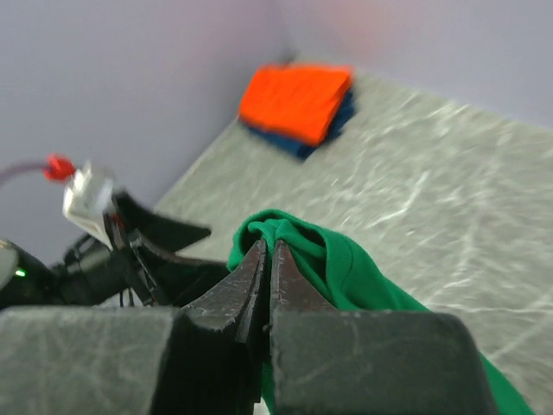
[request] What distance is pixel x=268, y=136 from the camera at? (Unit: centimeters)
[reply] About 75.9 centimeters
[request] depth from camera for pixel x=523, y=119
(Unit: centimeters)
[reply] About 60.6 centimeters
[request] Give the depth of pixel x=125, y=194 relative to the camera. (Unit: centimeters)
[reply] About 39.2 centimeters
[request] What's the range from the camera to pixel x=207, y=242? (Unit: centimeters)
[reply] About 71.0 centimeters
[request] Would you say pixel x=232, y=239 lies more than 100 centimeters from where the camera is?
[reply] No
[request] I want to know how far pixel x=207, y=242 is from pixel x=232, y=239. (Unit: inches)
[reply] About 2.2 inches
